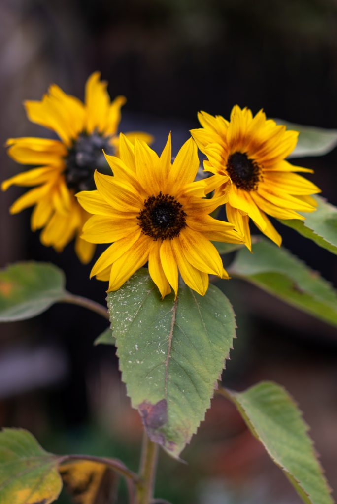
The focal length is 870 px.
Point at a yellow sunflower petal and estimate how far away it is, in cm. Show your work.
Location: (96, 103)
Opposite edges: (96, 71), (98, 130)
Size in pixels = √((98 - 96)² + (130 - 71)²) = 59 px
Real size ≈ 4.2 cm
Distance = focal length · real size / size in pixels = 870 · 4.2 / 59 = 61.9 cm
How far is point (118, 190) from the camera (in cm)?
47.2
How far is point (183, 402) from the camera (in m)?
0.45
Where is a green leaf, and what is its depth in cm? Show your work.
Location: (171, 354)
Opposite edges: (147, 270), (178, 455)
Size in pixels = √((178 - 147)² + (455 - 270)²) = 188 px
Real size ≈ 9.8 cm
Distance = focal length · real size / size in pixels = 870 · 9.8 / 188 = 45.4 cm
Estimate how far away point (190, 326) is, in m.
0.47
